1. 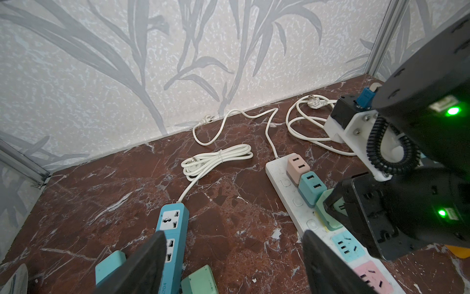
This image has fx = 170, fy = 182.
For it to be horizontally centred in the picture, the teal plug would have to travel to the left.
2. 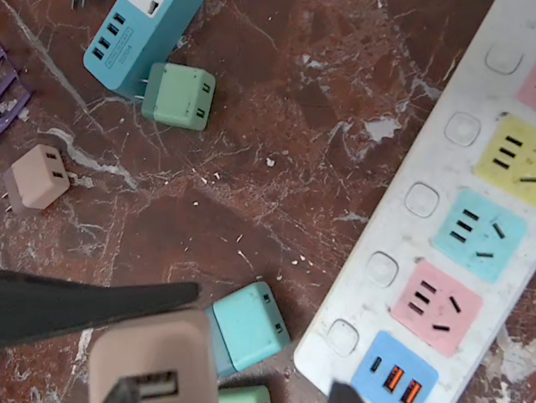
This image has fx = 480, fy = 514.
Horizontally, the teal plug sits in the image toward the left.
